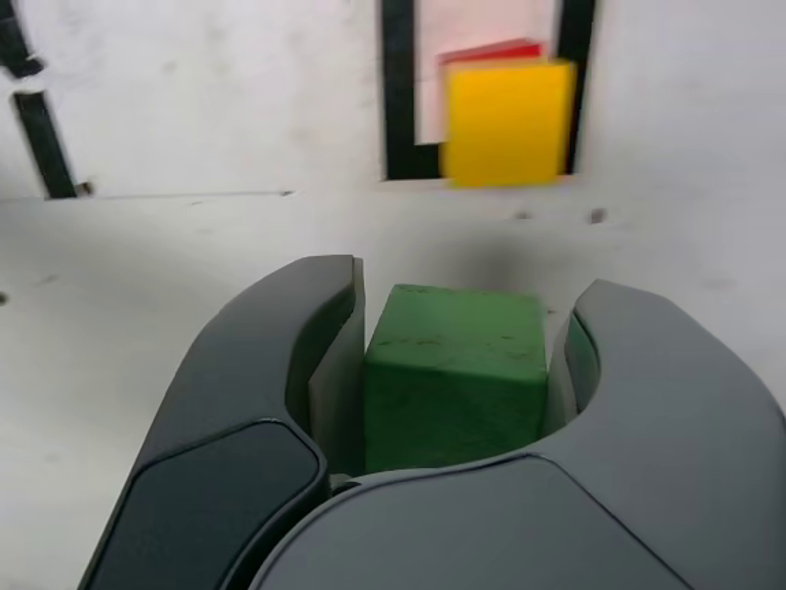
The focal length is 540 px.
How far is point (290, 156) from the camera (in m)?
0.273
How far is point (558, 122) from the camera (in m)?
0.188
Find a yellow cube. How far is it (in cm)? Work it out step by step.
Position in the image: (510, 110)
Edges: (508, 63), (508, 185)
Apparent size = 185 - 63 = 122 px
Actual size: about 4.2 cm
Depth = focal length * actual size / apparent size = 540 * 4.2 / 122 = 18.6 cm
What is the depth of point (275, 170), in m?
0.278
